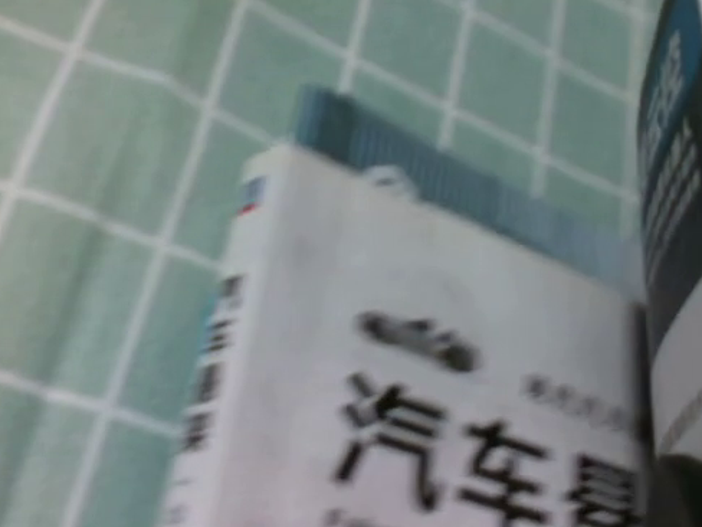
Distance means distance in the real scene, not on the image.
1. What is the distance between pixel (48, 380) and pixel (639, 41), measured point to point?
29.9 cm
2. What is the distance between pixel (498, 65) and pixel (285, 85), measured point to point?
9.8 cm
3. Would you say pixel (614, 102) lies more than 60 cm from where the camera is?
no
4. What's the z-distance of pixel (285, 85) from the camera?
30.2 cm
5. I want the one farther from the camera, pixel (48, 380) or pixel (498, 65).
pixel (498, 65)
6. please estimate depth for pixel (639, 41)
39.8 cm
